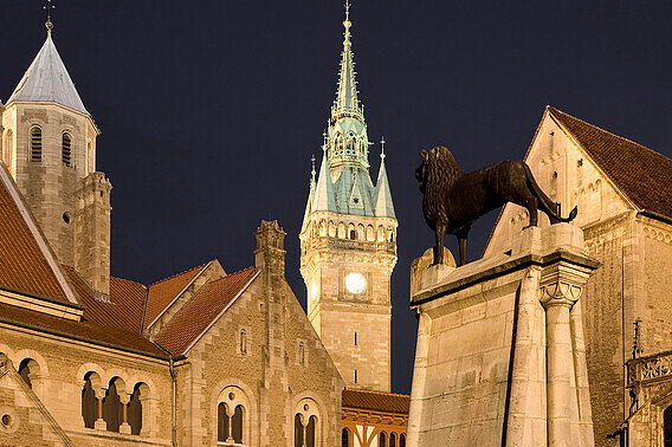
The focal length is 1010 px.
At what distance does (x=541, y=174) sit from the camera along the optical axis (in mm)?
39765

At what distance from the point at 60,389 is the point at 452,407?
756 inches

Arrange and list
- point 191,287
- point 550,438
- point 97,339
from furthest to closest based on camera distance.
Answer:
point 191,287 > point 97,339 > point 550,438

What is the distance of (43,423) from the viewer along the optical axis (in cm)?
2381

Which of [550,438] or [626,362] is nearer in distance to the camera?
[550,438]

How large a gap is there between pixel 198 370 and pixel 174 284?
27.2 ft

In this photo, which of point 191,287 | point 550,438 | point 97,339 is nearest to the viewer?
point 550,438

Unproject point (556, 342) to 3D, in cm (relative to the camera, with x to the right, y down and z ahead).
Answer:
(254, 136, 1144)

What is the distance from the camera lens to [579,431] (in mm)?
11317

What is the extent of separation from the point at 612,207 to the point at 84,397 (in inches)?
738

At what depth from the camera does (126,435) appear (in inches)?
1199

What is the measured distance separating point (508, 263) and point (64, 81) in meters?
35.0

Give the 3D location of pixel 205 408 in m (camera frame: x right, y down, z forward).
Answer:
(-4.23, 6.01, 32.72)

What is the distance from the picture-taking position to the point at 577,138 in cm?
3748

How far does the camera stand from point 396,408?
4204 cm

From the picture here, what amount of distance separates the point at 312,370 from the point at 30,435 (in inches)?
591

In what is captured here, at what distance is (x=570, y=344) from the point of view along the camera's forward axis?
11529 millimetres

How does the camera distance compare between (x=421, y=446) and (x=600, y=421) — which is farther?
(x=600, y=421)

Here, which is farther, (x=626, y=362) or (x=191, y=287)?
(x=191, y=287)

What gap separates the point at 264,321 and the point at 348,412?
24.3 ft

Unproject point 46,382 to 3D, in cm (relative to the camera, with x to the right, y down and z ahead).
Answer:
(-808, 447, 2859)

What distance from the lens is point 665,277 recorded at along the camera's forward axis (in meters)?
34.4

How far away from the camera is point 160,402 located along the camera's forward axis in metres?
31.9
